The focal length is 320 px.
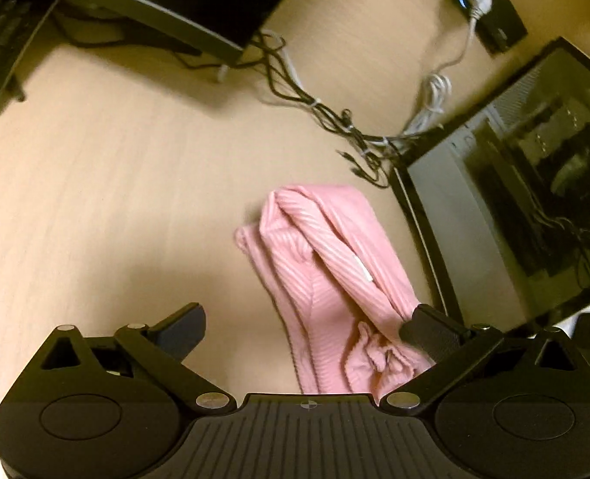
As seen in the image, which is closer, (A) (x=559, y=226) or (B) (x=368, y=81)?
(A) (x=559, y=226)

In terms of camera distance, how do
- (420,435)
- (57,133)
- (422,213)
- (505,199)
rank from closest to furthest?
1. (420,435)
2. (57,133)
3. (505,199)
4. (422,213)

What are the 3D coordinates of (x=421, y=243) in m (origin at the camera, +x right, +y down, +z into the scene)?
(0.205, 0.007, 0.506)

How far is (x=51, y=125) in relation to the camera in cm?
19.7

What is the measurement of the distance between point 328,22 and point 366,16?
0.187 feet

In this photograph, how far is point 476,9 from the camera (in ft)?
1.01

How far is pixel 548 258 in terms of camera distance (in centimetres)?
32.0

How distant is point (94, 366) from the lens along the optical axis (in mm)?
68

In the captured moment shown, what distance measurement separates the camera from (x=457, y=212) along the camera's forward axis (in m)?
0.43

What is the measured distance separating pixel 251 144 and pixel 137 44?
0.19m

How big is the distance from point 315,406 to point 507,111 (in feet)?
1.71

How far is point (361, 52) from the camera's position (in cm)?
43.4

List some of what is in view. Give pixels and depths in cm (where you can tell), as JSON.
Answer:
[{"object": "glass-sided computer case", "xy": [544, 202]}, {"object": "pink ribbed garment", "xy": [328, 271]}, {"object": "pale wooden desk", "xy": [90, 202], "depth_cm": 19.7}]

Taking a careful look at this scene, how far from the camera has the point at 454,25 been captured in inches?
15.31

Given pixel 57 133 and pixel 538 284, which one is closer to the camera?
pixel 57 133

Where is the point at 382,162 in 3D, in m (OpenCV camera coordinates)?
(0.152, -0.135, 0.551)

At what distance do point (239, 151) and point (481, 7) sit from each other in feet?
1.24

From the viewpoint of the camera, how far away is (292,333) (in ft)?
0.81
